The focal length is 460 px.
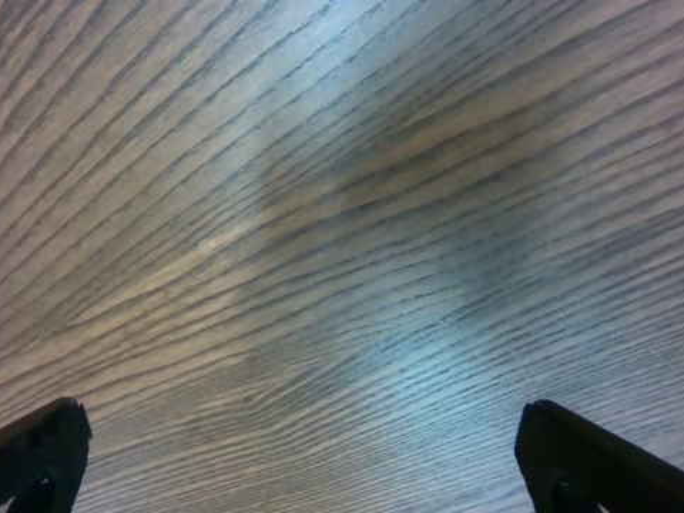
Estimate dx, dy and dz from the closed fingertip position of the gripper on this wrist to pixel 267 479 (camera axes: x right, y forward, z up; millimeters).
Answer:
(-30, 140, -80)

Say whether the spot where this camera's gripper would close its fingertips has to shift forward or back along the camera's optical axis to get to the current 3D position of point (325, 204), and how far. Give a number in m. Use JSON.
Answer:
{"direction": "forward", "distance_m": 0.082}

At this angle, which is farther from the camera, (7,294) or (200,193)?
(7,294)

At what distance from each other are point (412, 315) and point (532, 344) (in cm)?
4.8

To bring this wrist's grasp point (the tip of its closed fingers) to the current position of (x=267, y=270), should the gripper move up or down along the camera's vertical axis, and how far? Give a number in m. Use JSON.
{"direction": "up", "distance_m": 0.029}

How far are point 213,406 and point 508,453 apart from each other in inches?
5.39

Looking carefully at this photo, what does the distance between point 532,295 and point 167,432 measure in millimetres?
185

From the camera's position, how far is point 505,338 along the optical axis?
0.19 meters

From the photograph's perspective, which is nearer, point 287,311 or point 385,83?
point 385,83

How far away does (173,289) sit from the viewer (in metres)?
0.20

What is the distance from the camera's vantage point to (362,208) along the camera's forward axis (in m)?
0.17

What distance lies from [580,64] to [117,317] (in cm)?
20.8

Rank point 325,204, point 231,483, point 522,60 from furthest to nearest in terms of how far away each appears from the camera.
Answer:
1. point 231,483
2. point 325,204
3. point 522,60

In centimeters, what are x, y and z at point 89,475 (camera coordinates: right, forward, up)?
(-14.4, 25.1, -12.5)

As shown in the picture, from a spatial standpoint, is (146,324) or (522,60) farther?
(146,324)

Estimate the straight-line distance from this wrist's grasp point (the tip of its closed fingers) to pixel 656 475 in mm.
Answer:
58

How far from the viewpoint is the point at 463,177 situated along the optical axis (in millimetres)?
167

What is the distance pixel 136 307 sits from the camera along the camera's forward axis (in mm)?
204

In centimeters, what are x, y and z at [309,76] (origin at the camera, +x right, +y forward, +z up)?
(-1.1, 16.0, 6.3)

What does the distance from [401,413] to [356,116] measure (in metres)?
0.13

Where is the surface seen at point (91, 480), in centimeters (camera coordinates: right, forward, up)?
(-14.4, 25.3, -12.9)

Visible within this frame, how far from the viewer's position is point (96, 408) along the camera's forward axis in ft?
0.76

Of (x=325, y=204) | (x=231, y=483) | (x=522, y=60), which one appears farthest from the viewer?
(x=231, y=483)

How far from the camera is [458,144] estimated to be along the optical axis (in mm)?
163

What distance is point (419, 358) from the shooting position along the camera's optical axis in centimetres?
19.7

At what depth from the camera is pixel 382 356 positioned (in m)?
0.20

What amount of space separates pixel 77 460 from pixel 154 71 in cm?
13.4
